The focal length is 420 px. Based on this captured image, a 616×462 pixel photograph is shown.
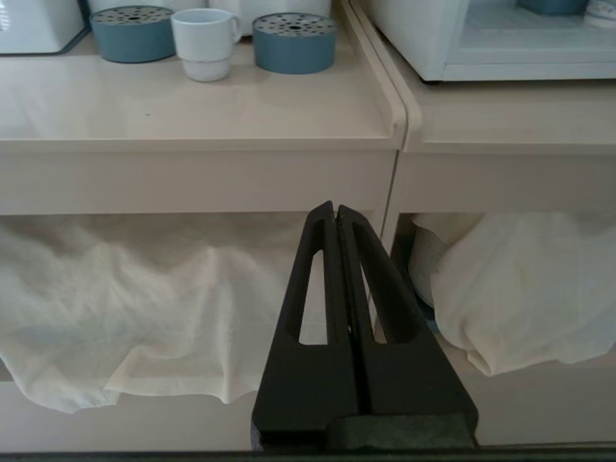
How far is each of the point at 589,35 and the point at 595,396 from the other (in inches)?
28.66

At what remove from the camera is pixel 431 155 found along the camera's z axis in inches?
18.22

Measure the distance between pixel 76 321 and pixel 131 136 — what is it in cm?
46.5

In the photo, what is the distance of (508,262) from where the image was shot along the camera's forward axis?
28.58 inches

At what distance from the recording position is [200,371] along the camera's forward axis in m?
0.749

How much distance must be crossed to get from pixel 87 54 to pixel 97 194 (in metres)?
0.271

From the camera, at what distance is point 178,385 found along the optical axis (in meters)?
0.753

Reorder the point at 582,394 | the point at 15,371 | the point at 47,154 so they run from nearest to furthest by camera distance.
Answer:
the point at 47,154, the point at 15,371, the point at 582,394

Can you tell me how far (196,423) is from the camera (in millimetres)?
860

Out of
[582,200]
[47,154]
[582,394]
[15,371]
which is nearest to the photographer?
[47,154]

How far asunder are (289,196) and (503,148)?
0.240 metres

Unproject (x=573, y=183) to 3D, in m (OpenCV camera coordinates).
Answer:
(0.313, -0.056, 0.499)

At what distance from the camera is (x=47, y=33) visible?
585 mm

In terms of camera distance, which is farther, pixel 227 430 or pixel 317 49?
pixel 227 430

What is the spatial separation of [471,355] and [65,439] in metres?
0.874

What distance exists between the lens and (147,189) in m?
0.473

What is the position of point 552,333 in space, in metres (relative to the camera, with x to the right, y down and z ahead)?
(0.460, 0.194, 0.790)

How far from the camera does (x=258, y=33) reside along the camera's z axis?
559 mm

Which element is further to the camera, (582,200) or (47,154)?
(582,200)

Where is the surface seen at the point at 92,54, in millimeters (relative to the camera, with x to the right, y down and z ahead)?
(-318, -261, 611)

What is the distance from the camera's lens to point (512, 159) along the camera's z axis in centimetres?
46.9

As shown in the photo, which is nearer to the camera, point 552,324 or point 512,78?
point 512,78

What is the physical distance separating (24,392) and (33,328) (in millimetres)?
113
